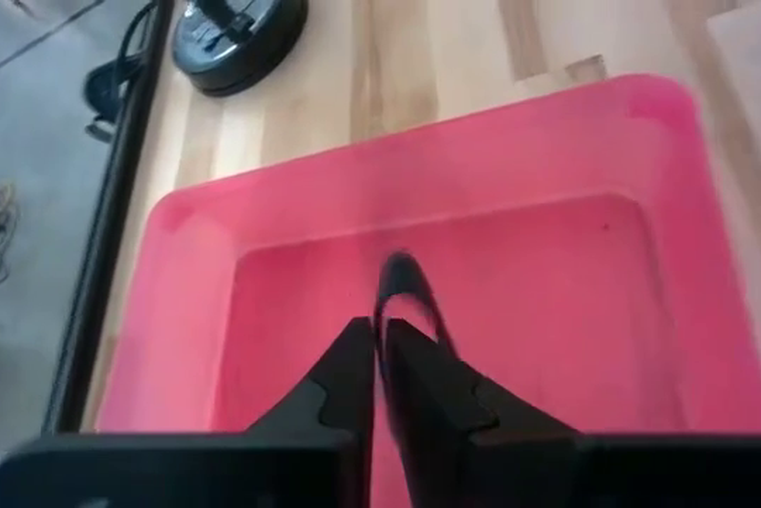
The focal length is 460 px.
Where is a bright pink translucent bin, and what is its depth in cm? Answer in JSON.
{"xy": [541, 196], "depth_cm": 21.8}
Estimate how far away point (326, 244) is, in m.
0.27
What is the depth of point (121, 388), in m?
0.23
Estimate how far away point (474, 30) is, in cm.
27.9
